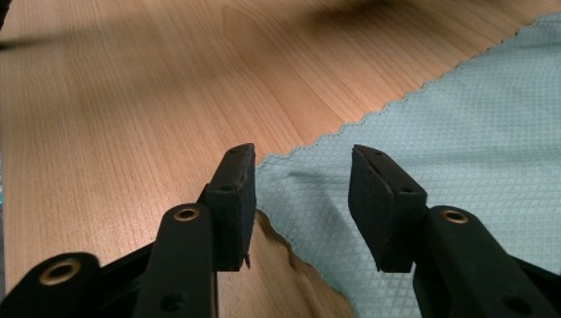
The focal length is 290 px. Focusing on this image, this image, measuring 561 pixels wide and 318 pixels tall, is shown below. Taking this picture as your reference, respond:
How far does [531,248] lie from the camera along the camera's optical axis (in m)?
0.109

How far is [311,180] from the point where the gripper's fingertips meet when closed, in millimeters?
15

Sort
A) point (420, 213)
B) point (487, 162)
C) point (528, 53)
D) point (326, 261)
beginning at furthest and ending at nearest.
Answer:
1. point (528, 53)
2. point (487, 162)
3. point (326, 261)
4. point (420, 213)

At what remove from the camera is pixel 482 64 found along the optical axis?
6.42 inches

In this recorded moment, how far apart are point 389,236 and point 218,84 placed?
12.1 cm

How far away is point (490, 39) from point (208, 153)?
0.595 ft

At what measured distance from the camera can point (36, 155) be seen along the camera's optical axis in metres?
0.135

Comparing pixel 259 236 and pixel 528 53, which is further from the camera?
pixel 528 53

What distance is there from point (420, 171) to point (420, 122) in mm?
29

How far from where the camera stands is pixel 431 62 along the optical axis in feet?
0.539

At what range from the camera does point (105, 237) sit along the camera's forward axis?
0.374 ft

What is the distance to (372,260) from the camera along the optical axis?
0.108 metres

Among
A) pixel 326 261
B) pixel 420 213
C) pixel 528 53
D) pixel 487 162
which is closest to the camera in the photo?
pixel 420 213

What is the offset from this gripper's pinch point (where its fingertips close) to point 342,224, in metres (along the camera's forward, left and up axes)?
(0.003, -0.016, -0.020)

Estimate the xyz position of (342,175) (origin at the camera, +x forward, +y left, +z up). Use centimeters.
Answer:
(12.7, -2.7, -0.7)

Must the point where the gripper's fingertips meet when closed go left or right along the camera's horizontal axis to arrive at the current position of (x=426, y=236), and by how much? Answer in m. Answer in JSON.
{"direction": "right", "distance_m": 0.025}

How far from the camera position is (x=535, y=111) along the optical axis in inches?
5.69

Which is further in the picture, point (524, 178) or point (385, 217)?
point (524, 178)

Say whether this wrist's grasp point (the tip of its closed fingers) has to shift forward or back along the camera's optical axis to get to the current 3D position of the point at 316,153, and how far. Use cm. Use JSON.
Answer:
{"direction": "forward", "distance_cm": 2.1}

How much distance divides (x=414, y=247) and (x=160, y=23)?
195 millimetres

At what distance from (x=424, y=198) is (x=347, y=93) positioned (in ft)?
0.311

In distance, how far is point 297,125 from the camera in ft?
0.466

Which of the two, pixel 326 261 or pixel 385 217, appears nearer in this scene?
pixel 385 217

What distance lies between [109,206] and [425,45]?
0.189 meters

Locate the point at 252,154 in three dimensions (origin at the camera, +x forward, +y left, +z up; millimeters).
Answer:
(93, 9, 1)

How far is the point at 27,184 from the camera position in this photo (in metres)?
0.127

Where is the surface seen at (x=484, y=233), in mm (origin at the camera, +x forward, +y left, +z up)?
(61, -44, -16)
